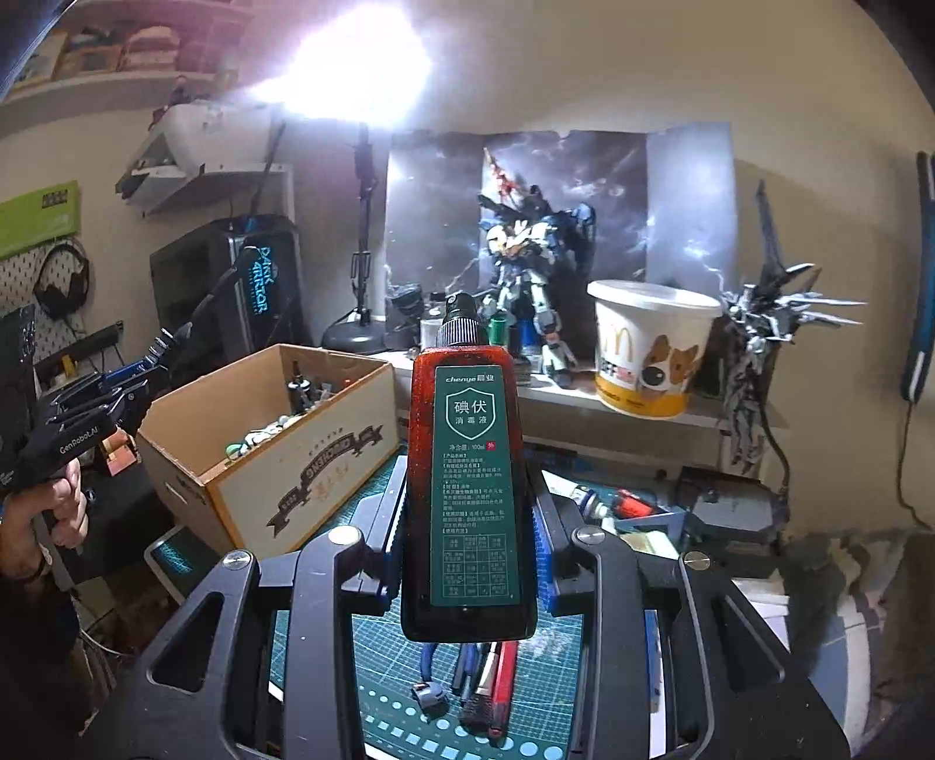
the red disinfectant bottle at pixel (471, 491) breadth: 0.034 meters
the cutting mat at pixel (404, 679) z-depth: 0.237 meters
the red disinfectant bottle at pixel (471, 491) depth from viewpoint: 0.093 meters
